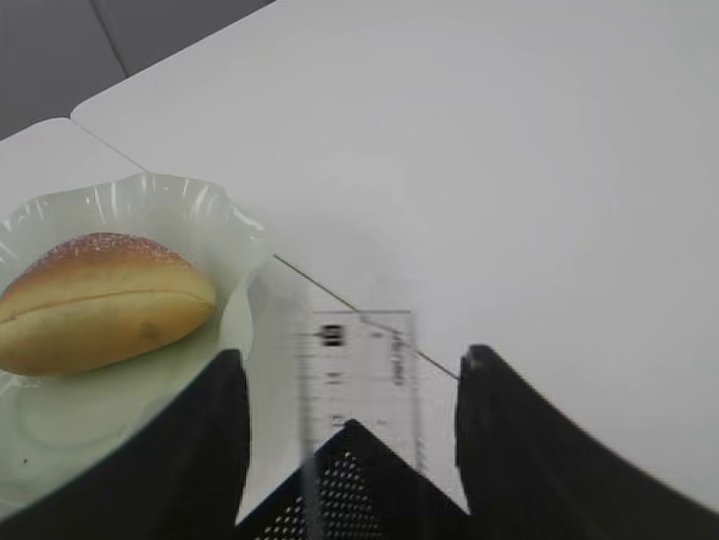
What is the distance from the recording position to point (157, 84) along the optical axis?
645 millimetres

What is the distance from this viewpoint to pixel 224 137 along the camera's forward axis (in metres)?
0.52

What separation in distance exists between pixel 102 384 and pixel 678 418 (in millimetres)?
281

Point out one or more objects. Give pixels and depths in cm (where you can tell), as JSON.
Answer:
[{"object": "holder", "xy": [364, 506], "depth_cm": 16.9}, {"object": "clear ruler", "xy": [364, 372]}, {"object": "bread", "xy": [98, 300], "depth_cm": 29.9}]

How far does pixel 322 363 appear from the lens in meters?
0.32

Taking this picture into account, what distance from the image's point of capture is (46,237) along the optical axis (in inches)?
14.81

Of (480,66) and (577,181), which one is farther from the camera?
(480,66)

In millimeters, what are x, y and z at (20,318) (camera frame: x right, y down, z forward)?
(-167, 24, 296)

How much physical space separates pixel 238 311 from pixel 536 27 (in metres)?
0.42

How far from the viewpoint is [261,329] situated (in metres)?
0.34

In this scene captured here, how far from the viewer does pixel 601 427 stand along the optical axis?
0.26 meters

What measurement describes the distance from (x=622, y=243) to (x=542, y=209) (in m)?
0.05

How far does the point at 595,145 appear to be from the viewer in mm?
401

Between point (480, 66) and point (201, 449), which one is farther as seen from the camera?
point (480, 66)

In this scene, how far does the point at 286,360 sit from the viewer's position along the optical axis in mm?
323

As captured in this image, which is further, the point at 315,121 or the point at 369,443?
the point at 315,121

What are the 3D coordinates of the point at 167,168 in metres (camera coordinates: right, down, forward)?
(-0.162, -0.085, 0.501)
